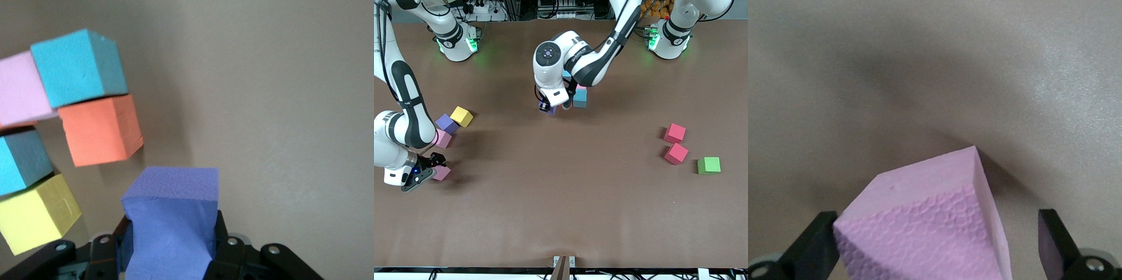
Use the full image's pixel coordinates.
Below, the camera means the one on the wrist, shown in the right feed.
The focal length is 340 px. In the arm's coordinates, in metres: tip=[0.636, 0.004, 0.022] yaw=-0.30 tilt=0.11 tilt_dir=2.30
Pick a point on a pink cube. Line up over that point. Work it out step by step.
Pink cube: pixel (929, 235)
Spot straight below the gripper: (939, 215)
Error right in the image: about 0.002 m
Error up in the image: about 0.008 m (measured parallel to the ground, though from here the point appears below the landing spot)
Image right, in the arm's axes = (cos(yaw), sin(yaw)) = (cos(-0.30), sin(-0.30)) = (0.955, -0.296)
Image up, in the arm's axes = (-sin(yaw), cos(yaw)) = (0.296, 0.955)
Move = error right * image right + error up * image up = 0.002 * (0.955, -0.296) + 0.008 * (0.296, 0.955) = (0.004, 0.007) m
New position = tip + move = (0.636, 0.004) + (0.004, 0.007) = (0.640, 0.011) m
Length of the move = sqrt(0.004^2 + 0.007^2) = 0.008 m
Already lined up (within 0.02 m)? 0.008 < 0.02, so yes
